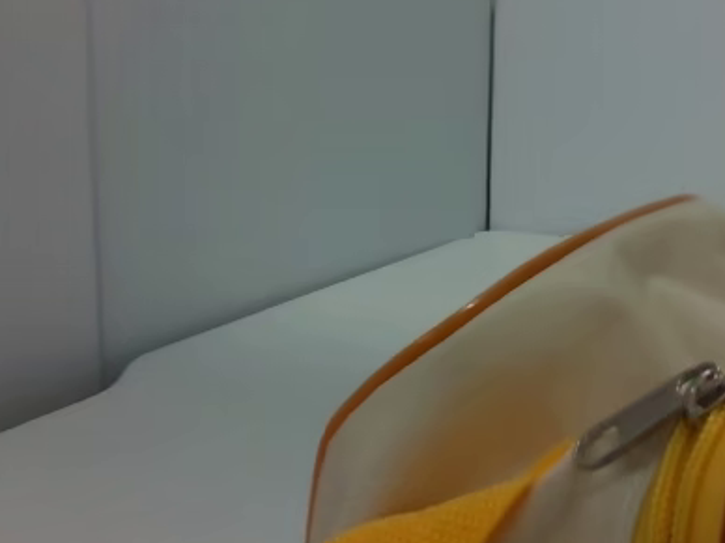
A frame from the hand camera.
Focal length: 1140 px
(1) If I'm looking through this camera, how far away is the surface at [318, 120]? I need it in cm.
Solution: ~68.7 centimetres.
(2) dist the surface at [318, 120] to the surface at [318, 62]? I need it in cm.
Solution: ~3.5 centimetres.
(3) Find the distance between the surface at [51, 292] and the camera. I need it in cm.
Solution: ~52.7 centimetres.
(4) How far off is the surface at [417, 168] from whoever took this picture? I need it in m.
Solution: ~0.792 metres.
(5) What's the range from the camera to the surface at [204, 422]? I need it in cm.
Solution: ~49.1 centimetres.
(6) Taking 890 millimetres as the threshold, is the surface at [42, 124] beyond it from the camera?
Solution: Nope.
